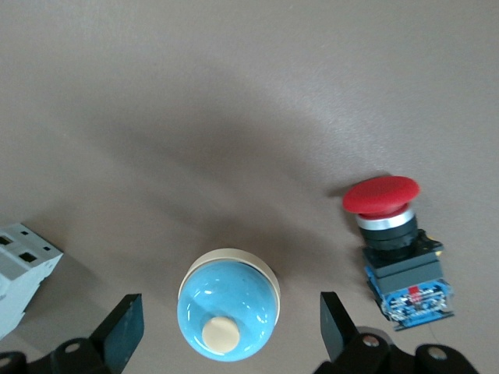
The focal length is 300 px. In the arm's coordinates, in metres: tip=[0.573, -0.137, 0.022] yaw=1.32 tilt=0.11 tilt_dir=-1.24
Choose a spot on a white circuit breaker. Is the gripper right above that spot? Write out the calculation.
White circuit breaker: at (28, 257)
Going straight down, the gripper lands at: (231, 297)
Gap right in the picture: about -0.123 m
Gap up in the picture: about 0.017 m
Picture right, in the arm's axes = (cos(yaw), sin(yaw)) = (cos(1.32), sin(1.32)) = (0.248, 0.969)
Picture up, in the arm's axes = (-sin(yaw), cos(yaw)) = (-0.969, 0.248)
Move = gap right * picture right + gap up * picture up = -0.123 * (0.248, 0.969) + 0.017 * (-0.969, 0.248) = (-0.047, -0.115) m
Goal = tip + move = (0.573, -0.137) + (-0.047, -0.115) = (0.526, -0.252) m
Distance to move = sqrt((-0.047)^2 + (-0.115)^2) = 0.124 m
Lined up (within 0.02 m)? 0.124 >= 0.02, so no
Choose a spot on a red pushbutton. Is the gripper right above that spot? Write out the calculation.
Red pushbutton: at (383, 196)
Going straight down, the gripper lands at: (231, 297)
Gap right in the picture: about 0.078 m
Gap up in the picture: about 0.056 m
Picture right, in the arm's axes = (cos(yaw), sin(yaw)) = (cos(1.32), sin(1.32)) = (0.248, 0.969)
Picture up, in the arm's axes = (-sin(yaw), cos(yaw)) = (-0.969, 0.248)
Move = gap right * picture right + gap up * picture up = 0.078 * (0.248, 0.969) + 0.056 * (-0.969, 0.248) = (-0.035, 0.089) m
Goal = tip + move = (0.573, -0.137) + (-0.035, 0.089) = (0.538, -0.048) m
Distance to move = sqrt((-0.035)^2 + 0.089^2) = 0.096 m
Lined up (within 0.02 m)? 0.096 >= 0.02, so no
